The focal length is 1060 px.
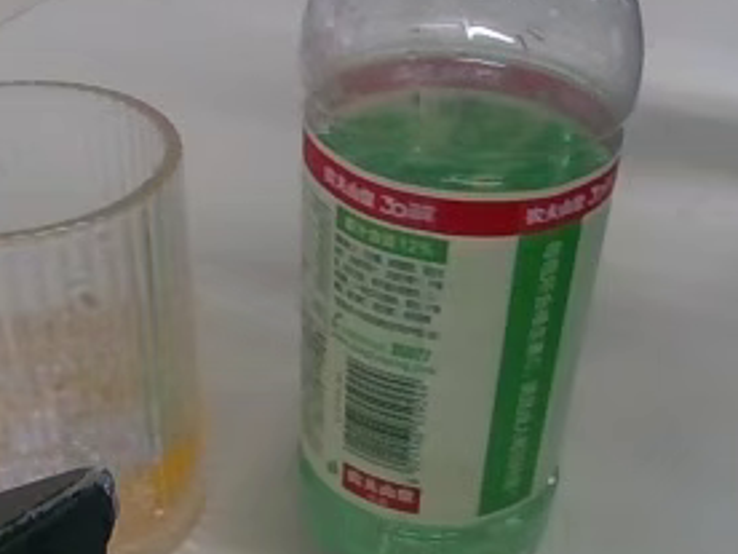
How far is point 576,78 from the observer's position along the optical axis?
19.0 centimetres

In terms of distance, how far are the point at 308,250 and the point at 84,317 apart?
0.05 meters

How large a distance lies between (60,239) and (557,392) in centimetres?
10.6

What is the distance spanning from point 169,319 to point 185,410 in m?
0.03

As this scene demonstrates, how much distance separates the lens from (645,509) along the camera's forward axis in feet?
0.85

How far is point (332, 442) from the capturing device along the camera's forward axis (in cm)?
22.8

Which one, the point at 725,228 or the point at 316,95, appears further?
the point at 725,228

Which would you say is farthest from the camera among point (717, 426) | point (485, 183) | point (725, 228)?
point (725, 228)

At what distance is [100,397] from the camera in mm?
211

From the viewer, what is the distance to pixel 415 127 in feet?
0.62

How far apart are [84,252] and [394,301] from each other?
2.28 inches

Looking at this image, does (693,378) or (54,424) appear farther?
(693,378)

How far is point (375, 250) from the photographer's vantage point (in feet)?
0.65

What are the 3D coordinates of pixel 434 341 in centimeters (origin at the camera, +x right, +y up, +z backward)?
(1.2, -1.3, -20.3)

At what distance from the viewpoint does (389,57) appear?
0.616 feet

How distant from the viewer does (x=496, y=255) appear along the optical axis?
7.68 inches

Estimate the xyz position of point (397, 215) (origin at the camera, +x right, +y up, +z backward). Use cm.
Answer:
(0.5, 1.1, -19.3)

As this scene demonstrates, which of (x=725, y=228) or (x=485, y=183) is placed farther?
(x=725, y=228)

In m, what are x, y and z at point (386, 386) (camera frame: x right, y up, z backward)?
(0.003, -0.022, -0.211)

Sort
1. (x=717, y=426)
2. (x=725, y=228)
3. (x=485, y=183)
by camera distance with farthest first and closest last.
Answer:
(x=725, y=228) > (x=717, y=426) > (x=485, y=183)

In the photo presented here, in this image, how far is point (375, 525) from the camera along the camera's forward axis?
0.23 metres

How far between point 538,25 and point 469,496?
97 millimetres

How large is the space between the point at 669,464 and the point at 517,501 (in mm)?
65
